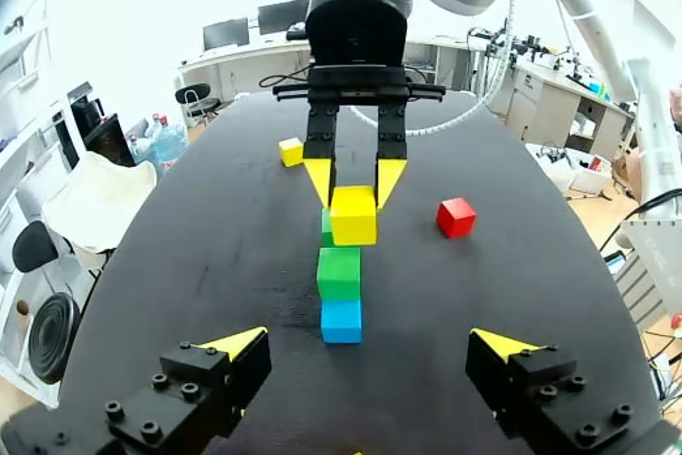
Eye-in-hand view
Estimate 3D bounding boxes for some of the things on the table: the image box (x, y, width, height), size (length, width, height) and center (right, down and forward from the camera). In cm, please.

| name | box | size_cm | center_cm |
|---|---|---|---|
| blue cube | [321, 300, 42, 43] | [2.8, 2.7, 3.1] | [0.0, 7.8, 21.0] |
| red cube | [437, 198, 39, 41] | [3.2, 3.0, 3.1] | [12.5, -0.8, 28.6] |

